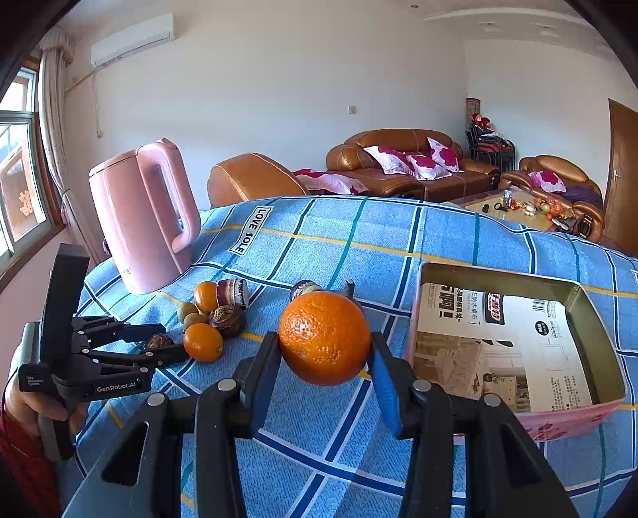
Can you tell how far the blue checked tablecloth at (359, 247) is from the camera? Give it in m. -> 0.300 meters
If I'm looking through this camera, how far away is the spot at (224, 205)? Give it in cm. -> 137.0 centimeters
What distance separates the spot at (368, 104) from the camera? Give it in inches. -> 89.8 inches
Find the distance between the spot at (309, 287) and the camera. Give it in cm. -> 23.4 centimeters
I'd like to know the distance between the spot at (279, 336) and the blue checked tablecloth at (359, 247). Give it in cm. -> 20.9 centimeters
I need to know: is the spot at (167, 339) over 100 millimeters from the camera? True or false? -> true
